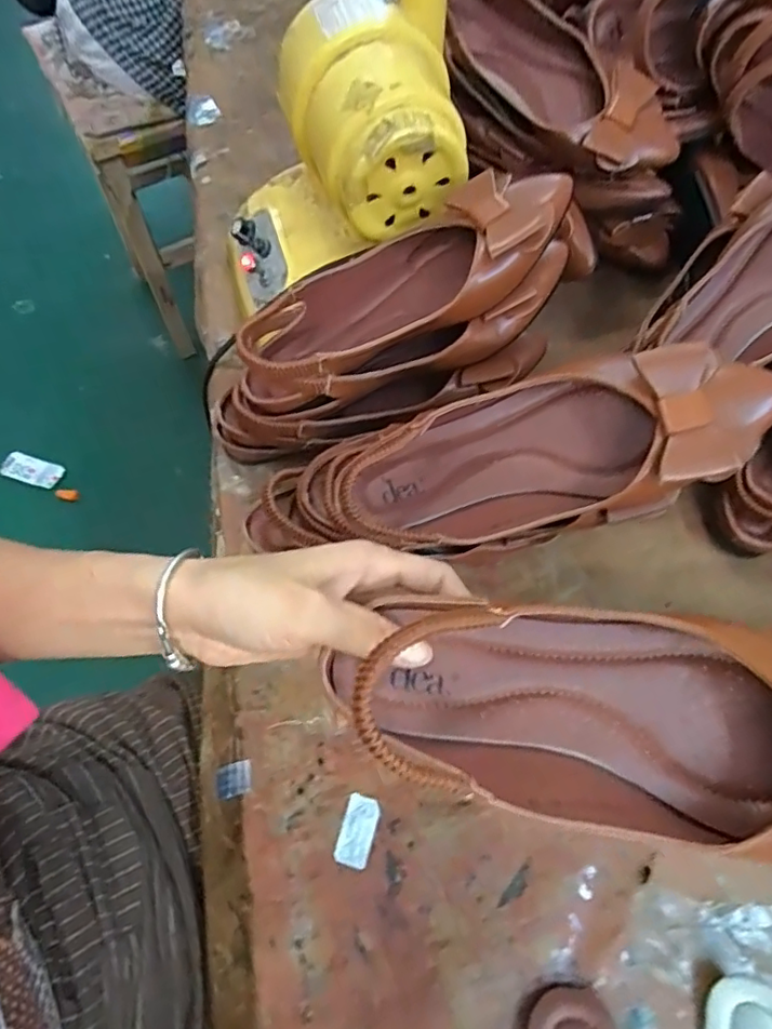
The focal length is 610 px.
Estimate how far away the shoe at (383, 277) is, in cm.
41.5
